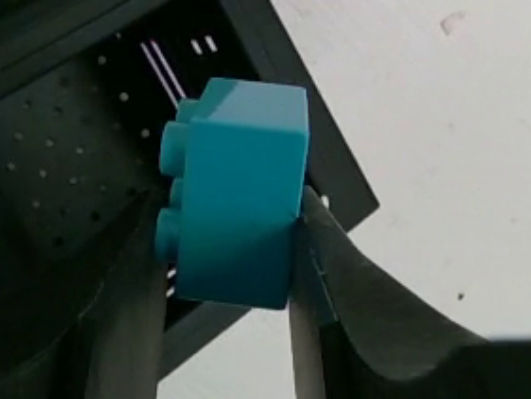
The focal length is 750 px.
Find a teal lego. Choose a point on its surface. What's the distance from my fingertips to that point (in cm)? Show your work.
Where the fingertips would meet: pixel (229, 206), depth ≈ 14.9 cm
Teal lego: pixel (233, 156), depth ≈ 12.6 cm
Ahead = object depth − fingertip depth = 12.6 − 14.9 = -2.3 cm
Right of the fingertips ≈ 0.2 cm
Down from the fingertips ≈ -1.1 cm
Total distance = √(ahead² + right² + down²) = √((-2.3)² + 0.2² + (-1.1)²) = 2.6 cm
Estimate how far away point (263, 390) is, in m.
0.355
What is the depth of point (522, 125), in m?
0.425
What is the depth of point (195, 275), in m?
0.127
